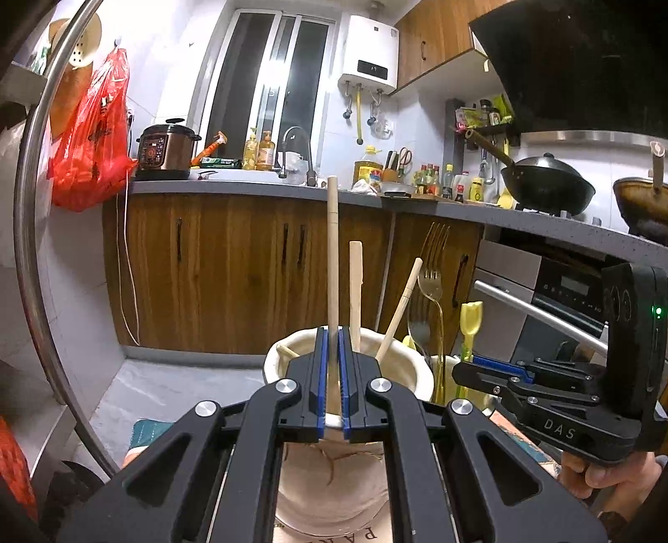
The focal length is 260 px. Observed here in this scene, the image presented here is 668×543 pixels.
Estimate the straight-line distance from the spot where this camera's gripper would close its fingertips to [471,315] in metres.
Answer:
0.107

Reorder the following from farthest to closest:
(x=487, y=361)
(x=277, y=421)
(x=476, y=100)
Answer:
(x=476, y=100)
(x=487, y=361)
(x=277, y=421)

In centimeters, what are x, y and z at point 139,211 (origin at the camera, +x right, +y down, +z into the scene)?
(-73.1, -23.7, 76.1)

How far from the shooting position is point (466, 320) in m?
0.165

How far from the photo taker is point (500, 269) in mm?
531

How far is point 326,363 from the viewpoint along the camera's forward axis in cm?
9.7

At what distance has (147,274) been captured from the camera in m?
0.834

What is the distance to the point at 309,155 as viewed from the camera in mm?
1403

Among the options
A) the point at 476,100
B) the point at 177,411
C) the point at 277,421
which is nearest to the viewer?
the point at 277,421

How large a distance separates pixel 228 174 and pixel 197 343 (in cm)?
92.4

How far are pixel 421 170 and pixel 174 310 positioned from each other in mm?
1372

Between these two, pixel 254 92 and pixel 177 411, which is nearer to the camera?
pixel 177 411

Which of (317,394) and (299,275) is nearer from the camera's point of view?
(317,394)

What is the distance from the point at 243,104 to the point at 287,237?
111.7 cm

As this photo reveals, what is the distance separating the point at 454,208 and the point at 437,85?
1.023 metres

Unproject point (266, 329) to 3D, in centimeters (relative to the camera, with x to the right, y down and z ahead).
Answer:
(-27.2, 23.3, 104.1)

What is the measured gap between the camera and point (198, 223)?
0.849 meters

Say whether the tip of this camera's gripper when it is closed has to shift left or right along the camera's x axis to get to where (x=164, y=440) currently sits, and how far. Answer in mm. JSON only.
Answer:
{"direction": "left", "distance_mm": 48}

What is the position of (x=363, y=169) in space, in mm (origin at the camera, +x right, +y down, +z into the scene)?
(185, -595, 1378)

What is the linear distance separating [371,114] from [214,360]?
1.656 m

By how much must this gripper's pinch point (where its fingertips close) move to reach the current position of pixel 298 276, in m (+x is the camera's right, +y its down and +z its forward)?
(-0.127, -0.026, 0.881)

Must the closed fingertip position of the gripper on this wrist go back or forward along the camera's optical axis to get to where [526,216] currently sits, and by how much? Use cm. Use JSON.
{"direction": "forward", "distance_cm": 29.3}

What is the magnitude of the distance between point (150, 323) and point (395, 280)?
1.060m

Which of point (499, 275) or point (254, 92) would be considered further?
point (254, 92)

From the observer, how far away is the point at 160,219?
79.9 cm

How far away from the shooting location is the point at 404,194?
801mm

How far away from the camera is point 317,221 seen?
973mm
